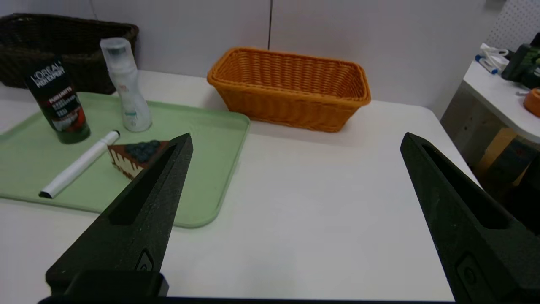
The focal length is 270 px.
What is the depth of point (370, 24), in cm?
55.7
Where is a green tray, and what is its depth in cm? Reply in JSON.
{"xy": [36, 157], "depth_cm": 41.3}
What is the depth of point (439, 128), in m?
0.58
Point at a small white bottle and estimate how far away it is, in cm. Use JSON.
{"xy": [115, 47], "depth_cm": 38.7}
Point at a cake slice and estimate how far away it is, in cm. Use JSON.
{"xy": [132, 155], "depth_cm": 36.3}
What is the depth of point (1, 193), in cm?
35.3
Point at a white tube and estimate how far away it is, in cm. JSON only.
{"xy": [81, 164], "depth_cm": 39.2}
